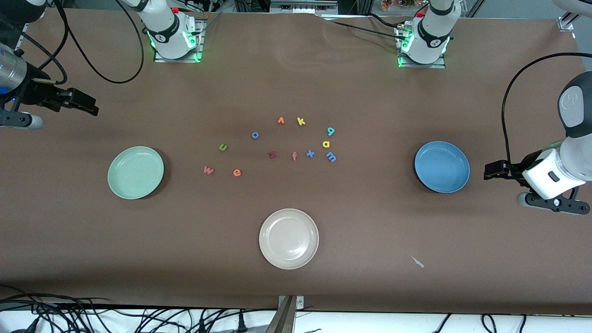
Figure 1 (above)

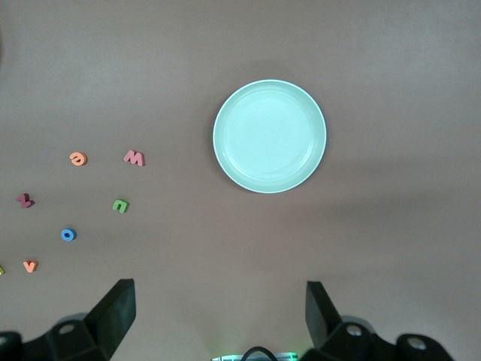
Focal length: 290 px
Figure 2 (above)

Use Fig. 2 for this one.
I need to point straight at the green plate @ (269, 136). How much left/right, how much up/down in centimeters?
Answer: Right: 6.4 centimeters; up: 9.9 centimeters.
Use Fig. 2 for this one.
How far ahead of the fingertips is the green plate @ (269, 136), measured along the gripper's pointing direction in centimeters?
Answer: 38.1 centimeters.
